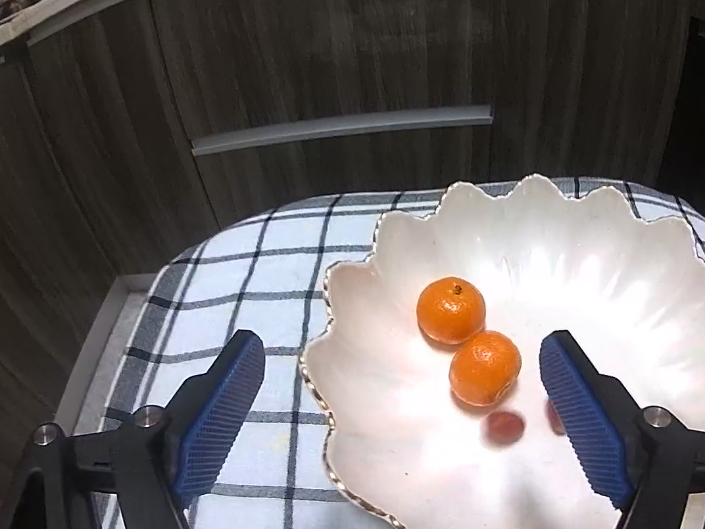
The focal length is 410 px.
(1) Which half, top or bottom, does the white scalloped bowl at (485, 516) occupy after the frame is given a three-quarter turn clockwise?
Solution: top
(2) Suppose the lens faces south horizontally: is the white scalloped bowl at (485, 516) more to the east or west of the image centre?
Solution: west
